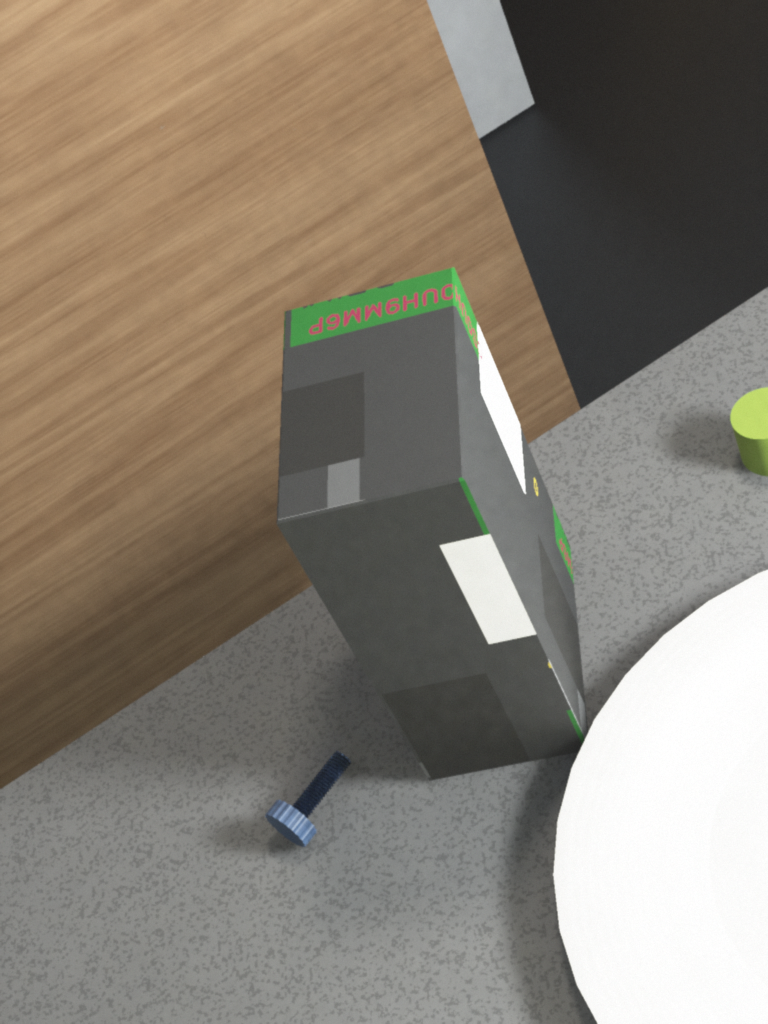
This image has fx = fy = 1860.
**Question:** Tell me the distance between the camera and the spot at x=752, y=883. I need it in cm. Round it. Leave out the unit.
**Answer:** 63

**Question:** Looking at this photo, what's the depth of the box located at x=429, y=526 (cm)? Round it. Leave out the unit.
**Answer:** 59

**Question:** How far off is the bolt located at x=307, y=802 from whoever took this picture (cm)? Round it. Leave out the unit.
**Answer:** 70

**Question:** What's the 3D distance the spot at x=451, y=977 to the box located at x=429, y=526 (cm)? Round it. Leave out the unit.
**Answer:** 17

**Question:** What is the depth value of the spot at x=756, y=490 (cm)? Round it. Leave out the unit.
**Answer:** 74

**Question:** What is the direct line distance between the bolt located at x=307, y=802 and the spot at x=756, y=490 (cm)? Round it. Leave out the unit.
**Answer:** 22

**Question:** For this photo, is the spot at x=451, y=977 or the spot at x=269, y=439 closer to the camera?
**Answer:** spot at x=451, y=977

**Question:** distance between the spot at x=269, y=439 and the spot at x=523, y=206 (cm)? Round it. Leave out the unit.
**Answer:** 82

